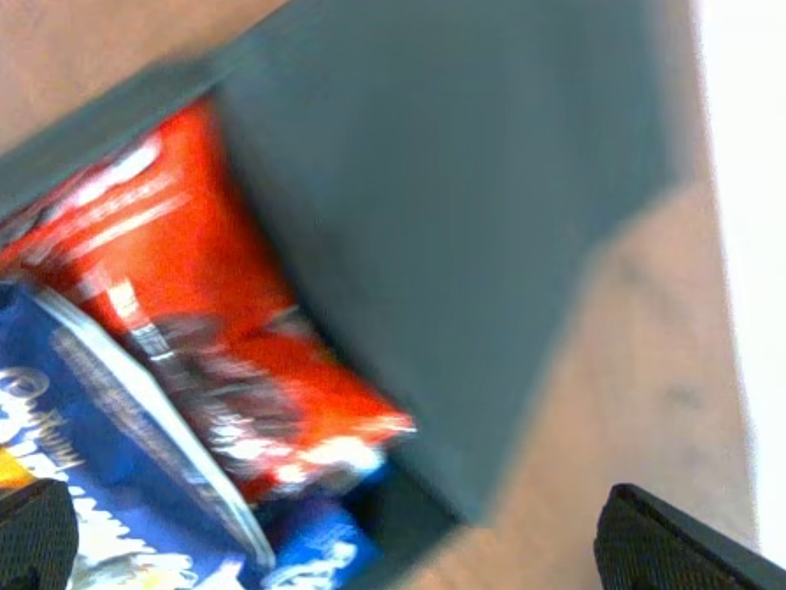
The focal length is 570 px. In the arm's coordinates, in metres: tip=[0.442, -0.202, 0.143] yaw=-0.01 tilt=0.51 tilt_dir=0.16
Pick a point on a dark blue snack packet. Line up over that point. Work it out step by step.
Dark blue snack packet: pixel (6, 346)
Going straight down, the gripper lands at: (181, 328)
Error right in the image ≈ -0.045 m
Error up in the image ≈ 0.007 m (measured in the arm's xy plane; from this camera angle, the point appears below the landing spot)
Image right, in the arm's axes = (cos(yaw), sin(yaw)) = (cos(-0.01), sin(-0.01)) = (1.000, -0.010)
Image up, in the arm's axes = (-sin(yaw), cos(yaw)) = (0.010, 1.000)
Move = error right × image right + error up × image up = -0.045 × (1.000, -0.010) + 0.007 × (0.010, 1.000) = (-0.045, 0.007) m
New position = tip + move = (0.442, -0.202) + (-0.045, 0.007) = (0.397, -0.195) m
Length of the move = √((-0.045)² + 0.007²) = 0.046 m
Already lined up (within 0.02 m)? 0.046 ≥ 0.02, so no
